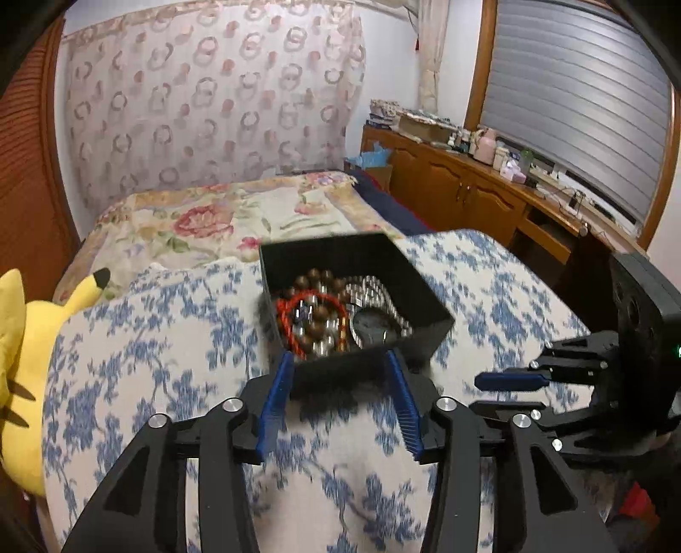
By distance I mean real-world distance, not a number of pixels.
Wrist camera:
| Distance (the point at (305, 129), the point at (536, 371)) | 2.098m |
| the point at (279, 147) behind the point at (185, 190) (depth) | 0.706m |
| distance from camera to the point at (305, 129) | 1.744m |
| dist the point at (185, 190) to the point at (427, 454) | 1.378m |
